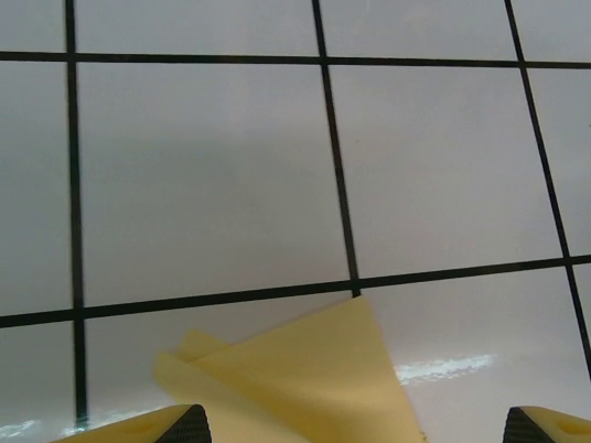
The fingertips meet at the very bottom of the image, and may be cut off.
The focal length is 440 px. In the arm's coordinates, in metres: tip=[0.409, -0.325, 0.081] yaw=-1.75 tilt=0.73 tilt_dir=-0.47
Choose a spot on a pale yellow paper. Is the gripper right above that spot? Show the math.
Pale yellow paper: at (304, 401)
Going straight down, the gripper lands at: (308, 402)
Offset right in the picture ≈ -0.001 m
Offset up in the picture ≈ 0.001 m
Picture right, in the arm's axes = (cos(yaw), sin(yaw)) = (cos(-1.75), sin(-1.75)) = (-0.178, -0.984)
Picture up, in the arm's axes = (-sin(yaw), cos(yaw)) = (0.984, -0.178)
Move = offset right × picture right + offset up × picture up = -0.001 × (-0.178, -0.984) + 0.001 × (0.984, -0.178) = (0.001, 0.001) m
Goal = tip + move = (0.409, -0.325) + (0.001, 0.001) = (0.410, -0.324) m
Distance to move = √(0.001² + 0.001²) = 0.001 m
Lined up (within 0.02 m)? 0.001 < 0.02, so yes
